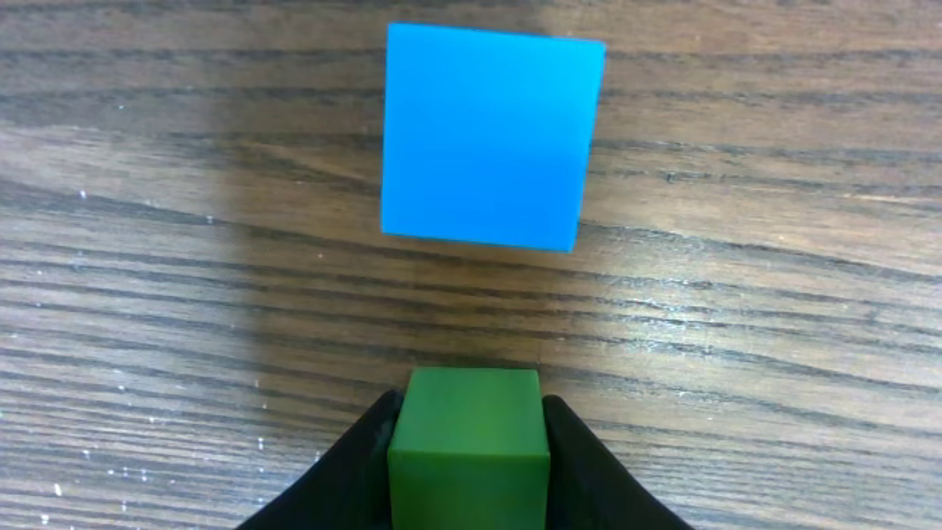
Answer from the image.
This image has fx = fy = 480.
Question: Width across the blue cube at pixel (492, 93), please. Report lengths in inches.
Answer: I'd say 1.0 inches.

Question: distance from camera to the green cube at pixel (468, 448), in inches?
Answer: Approximately 3.0 inches.

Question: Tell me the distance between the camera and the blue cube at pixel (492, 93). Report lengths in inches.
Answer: Close to 2.3 inches.

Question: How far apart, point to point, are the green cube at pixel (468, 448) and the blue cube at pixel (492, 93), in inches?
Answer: About 2.1 inches apart.

